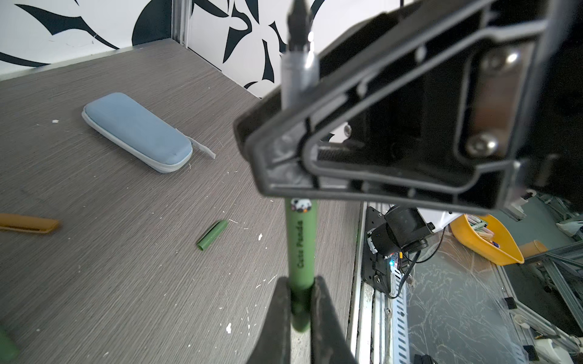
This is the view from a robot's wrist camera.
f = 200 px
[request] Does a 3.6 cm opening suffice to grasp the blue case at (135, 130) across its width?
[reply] no
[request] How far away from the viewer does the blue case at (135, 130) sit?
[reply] 34.9 cm
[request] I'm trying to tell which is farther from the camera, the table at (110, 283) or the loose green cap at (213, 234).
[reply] the loose green cap
